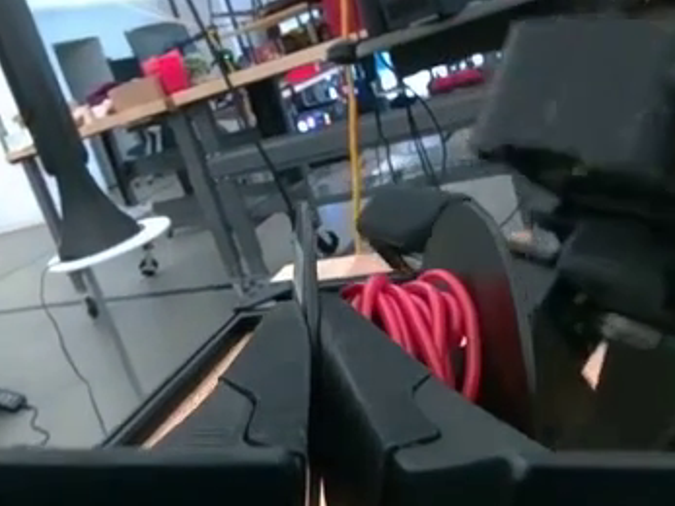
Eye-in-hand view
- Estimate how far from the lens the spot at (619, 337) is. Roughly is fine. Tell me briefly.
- Approximately 17 centimeters.
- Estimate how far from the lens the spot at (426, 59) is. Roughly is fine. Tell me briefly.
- Approximately 87 centimeters.
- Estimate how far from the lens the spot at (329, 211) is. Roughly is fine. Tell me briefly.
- Approximately 296 centimeters.
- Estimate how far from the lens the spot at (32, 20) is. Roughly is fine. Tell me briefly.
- Approximately 164 centimeters.
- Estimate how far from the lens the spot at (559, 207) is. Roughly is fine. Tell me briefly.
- Approximately 18 centimeters.
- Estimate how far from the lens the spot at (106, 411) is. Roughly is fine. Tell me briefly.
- Approximately 224 centimeters.
